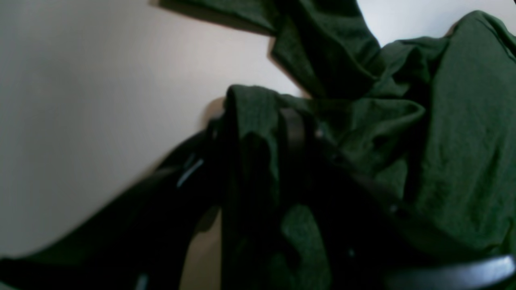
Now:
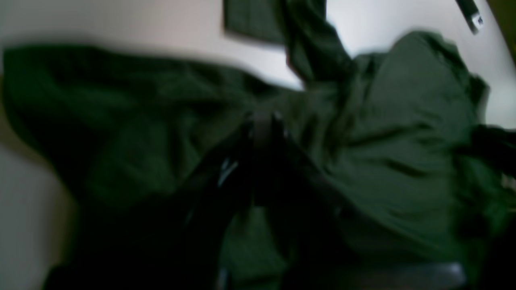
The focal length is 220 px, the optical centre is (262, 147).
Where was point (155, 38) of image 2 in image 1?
[36, 19]
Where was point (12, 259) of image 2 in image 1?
out of view
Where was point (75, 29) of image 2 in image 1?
out of view
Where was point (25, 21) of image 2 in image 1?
out of view
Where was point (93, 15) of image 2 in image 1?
out of view
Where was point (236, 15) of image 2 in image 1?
out of view
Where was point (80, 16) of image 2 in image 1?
out of view
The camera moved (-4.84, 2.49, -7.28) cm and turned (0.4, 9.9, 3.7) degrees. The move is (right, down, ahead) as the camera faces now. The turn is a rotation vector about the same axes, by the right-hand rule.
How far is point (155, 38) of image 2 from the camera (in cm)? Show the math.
Match in image 1: (36, 19)
Lens distortion: too large to triangulate
Depth ≈ 15.1 cm
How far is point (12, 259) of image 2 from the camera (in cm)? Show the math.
Match in image 1: out of view, so can't triangulate
Depth ≈ 10.0 cm
